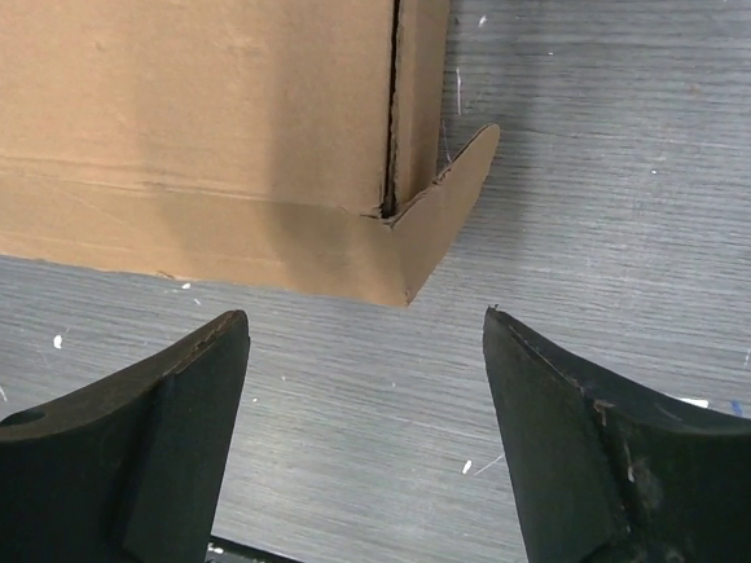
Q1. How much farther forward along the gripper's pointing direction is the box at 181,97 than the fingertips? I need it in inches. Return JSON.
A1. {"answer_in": 1.9}

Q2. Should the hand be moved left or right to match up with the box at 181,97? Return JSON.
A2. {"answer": "left"}

